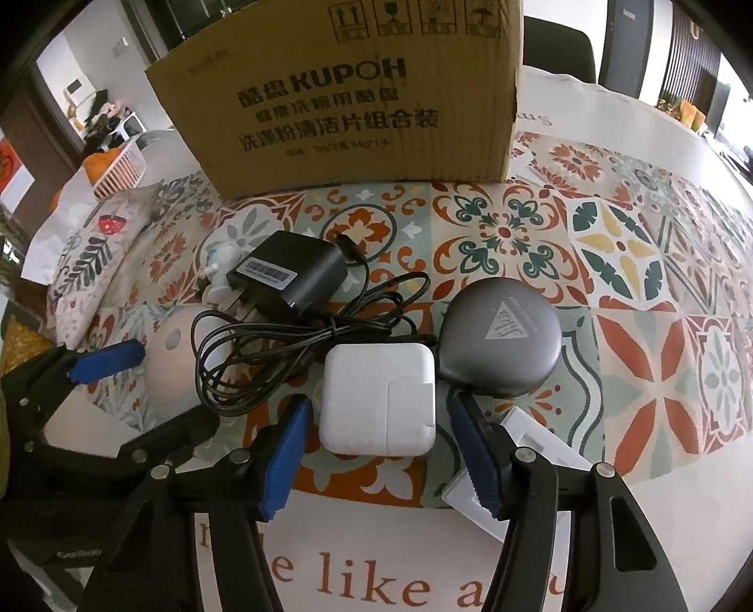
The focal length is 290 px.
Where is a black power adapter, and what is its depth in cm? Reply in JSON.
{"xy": [291, 275], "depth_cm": 12.8}
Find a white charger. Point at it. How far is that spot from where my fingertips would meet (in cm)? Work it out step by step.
Where the fingertips would meet: pixel (383, 404), depth ≈ 12.9 cm
White charger: pixel (377, 398), depth ≈ 10.4 cm
Ahead = object depth - fingertip depth = 10.4 - 12.9 = -2.5 cm
Right of the fingertips ≈ -0.2 cm
Down from the fingertips ≈ -0.9 cm
Straight-line distance = √(ahead² + right² + down²) = √((-2.5)² + (-0.2)² + (-0.9)²) = 2.7 cm
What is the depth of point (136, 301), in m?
0.197
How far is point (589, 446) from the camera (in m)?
0.104
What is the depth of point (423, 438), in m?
0.096
